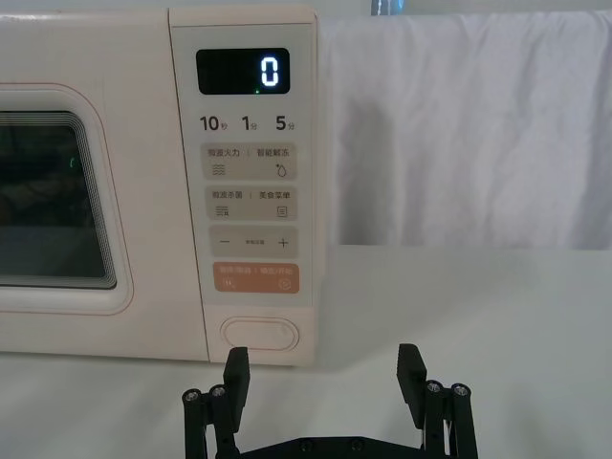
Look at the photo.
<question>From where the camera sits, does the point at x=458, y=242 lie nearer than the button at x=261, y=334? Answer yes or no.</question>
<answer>no</answer>
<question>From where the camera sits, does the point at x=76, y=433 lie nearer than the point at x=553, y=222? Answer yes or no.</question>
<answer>yes</answer>
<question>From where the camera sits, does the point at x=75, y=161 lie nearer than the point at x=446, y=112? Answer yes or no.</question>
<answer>yes</answer>
